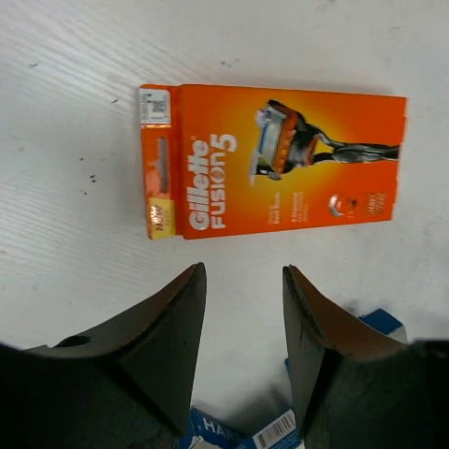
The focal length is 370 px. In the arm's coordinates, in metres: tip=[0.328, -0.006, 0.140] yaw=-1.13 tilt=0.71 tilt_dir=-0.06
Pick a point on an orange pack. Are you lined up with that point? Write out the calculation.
Orange pack: at (242, 159)
Going straight down, the gripper lands at: (193, 214)
Gap right in the image ≈ 0.035 m
Gap up in the image ≈ 0.034 m
Image right, in the arm's axes = (cos(yaw), sin(yaw)) = (cos(-1.13), sin(-1.13)) = (0.427, -0.904)
Image up, in the arm's axes = (-sin(yaw), cos(yaw)) = (0.904, 0.427)
Move = gap right × image right + gap up × image up = 0.035 × (0.427, -0.904) + 0.034 × (0.904, 0.427) = (0.046, -0.017) m
Target = tip + move = (0.328, -0.006) + (0.046, -0.017) = (0.374, -0.023) m
Length of the move = √(0.046² + (-0.017)²) = 0.049 m
Lined up (within 0.02 m)? 0.049 ≥ 0.02, so no
